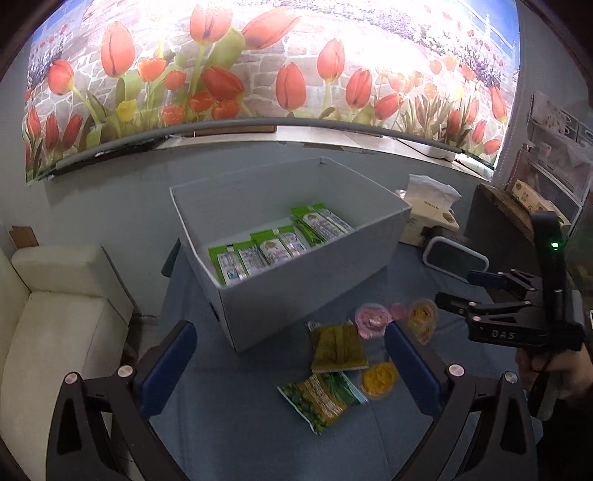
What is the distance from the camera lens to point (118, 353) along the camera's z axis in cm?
56.6

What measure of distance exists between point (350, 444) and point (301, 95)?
0.55m

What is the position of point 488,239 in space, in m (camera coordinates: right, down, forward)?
(0.887, -0.072, 0.752)

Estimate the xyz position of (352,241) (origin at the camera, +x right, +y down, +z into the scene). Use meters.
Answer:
(0.064, -0.016, 0.240)

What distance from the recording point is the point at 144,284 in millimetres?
688

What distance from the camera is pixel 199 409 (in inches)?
7.33

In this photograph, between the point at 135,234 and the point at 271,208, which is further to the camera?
the point at 135,234

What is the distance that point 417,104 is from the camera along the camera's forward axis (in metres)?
0.40

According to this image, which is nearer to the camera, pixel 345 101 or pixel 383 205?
pixel 383 205

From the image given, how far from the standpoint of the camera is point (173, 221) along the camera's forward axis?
539mm

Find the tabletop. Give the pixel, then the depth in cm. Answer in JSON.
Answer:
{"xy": [240, 426], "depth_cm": 18.1}

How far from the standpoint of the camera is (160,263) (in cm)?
63.1

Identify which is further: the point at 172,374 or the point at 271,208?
the point at 271,208

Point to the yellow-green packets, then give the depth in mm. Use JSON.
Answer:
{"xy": [335, 347], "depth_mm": 236}

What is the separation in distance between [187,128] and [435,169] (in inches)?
24.66

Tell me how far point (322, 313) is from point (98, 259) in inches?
26.83

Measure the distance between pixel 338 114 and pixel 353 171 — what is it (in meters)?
0.16

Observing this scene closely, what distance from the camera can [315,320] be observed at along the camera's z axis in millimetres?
287

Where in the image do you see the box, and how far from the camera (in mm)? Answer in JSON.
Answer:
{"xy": [296, 292], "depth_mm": 232}

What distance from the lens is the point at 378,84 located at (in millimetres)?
364
